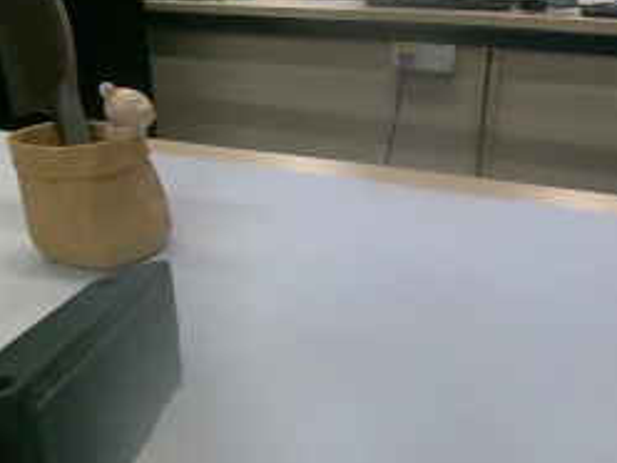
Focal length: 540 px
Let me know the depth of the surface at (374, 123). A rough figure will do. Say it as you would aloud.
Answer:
One hundred sixty centimetres.
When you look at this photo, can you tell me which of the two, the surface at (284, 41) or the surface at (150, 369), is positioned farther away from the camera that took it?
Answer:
The surface at (284, 41).
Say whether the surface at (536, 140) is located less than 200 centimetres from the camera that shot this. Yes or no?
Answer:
Yes.
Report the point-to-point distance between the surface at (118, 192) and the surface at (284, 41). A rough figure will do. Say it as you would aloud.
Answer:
One hundred thirty-eight centimetres.
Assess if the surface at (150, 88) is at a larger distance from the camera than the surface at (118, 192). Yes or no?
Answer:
Yes.
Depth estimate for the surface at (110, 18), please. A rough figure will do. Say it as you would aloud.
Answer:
One hundred thirty-four centimetres.
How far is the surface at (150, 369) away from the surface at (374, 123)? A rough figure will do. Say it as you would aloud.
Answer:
One hundred fifty-seven centimetres.
